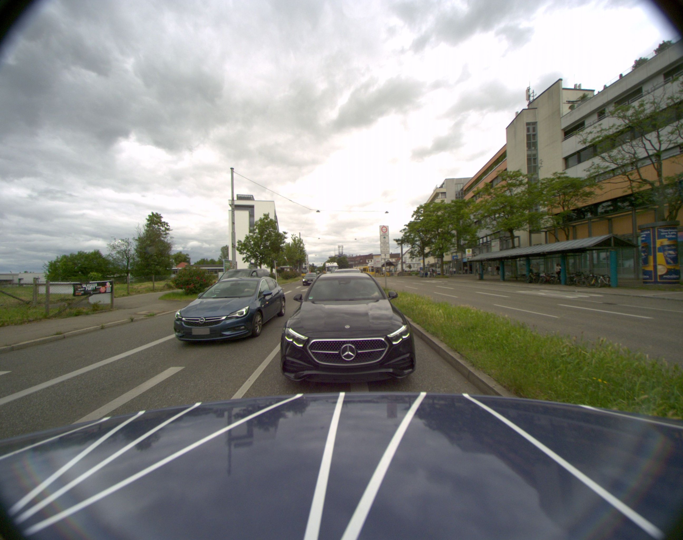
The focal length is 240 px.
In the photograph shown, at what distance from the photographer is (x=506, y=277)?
31.7 m

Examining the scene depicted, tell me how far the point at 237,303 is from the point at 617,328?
34.3 feet

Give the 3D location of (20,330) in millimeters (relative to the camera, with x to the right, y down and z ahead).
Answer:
(-9649, 1733, 7188)

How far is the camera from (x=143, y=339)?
6.46 meters

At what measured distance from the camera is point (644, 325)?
728 cm

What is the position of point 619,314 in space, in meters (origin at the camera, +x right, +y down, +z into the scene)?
(10.51, 1.60, 9.11)

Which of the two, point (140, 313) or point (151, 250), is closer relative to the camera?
point (140, 313)

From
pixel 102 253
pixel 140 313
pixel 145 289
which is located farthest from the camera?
pixel 102 253

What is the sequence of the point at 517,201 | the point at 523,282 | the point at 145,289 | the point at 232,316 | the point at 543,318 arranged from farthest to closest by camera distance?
the point at 517,201 → the point at 523,282 → the point at 145,289 → the point at 543,318 → the point at 232,316

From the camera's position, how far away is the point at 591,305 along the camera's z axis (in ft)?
36.9

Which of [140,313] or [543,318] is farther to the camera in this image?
[140,313]

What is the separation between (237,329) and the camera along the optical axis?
201 inches

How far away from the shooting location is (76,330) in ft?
23.6

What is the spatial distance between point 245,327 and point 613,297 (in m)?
19.8

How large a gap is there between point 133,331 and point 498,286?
25975 mm

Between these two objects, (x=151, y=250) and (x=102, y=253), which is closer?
(x=102, y=253)

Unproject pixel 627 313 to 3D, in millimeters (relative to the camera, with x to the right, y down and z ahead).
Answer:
(11257, 1598, 9484)

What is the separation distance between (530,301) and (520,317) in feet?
19.3

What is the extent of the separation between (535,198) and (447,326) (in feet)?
110

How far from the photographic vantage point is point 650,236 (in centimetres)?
1510

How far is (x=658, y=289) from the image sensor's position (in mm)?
14751

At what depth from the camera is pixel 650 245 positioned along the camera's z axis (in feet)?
49.4

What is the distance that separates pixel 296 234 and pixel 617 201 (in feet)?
164
